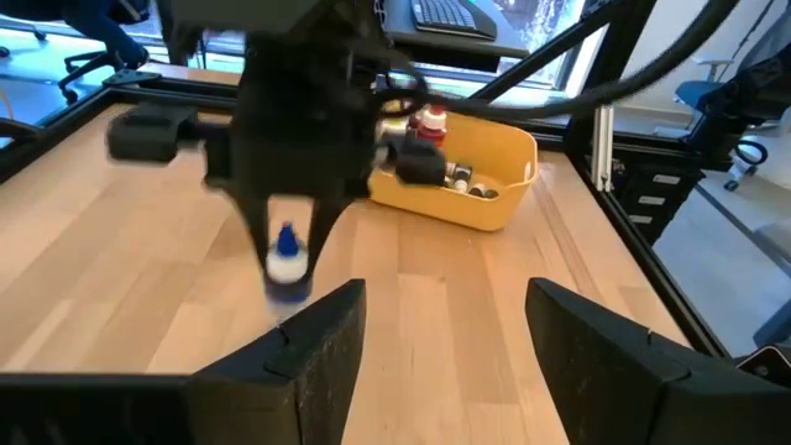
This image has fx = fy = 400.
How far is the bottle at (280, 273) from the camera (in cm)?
25.6
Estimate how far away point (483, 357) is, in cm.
34.3
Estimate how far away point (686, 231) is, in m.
2.048
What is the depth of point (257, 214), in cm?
23.0
